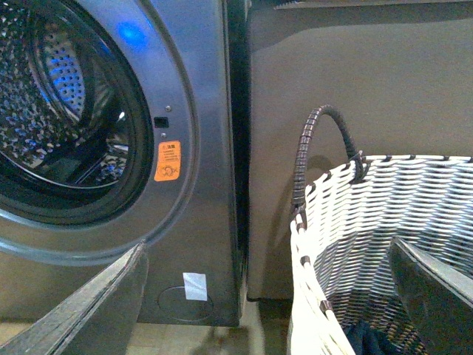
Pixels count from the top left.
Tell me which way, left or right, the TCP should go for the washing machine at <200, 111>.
left
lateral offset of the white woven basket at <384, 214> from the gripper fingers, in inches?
right by 8.0 in
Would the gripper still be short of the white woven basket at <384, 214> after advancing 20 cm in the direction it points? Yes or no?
yes
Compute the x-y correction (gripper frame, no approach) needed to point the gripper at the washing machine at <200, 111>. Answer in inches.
left by 2.2 in and down by 1.6 in
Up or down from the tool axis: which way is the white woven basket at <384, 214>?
down
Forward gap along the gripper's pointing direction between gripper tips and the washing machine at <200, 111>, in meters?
0.290 m
